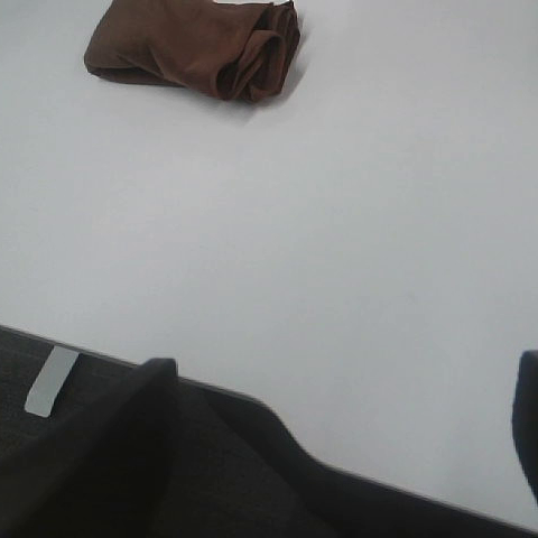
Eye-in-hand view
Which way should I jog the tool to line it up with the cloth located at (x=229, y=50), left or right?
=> Left, no doubt.
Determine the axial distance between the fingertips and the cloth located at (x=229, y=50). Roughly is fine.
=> Still 38 cm.
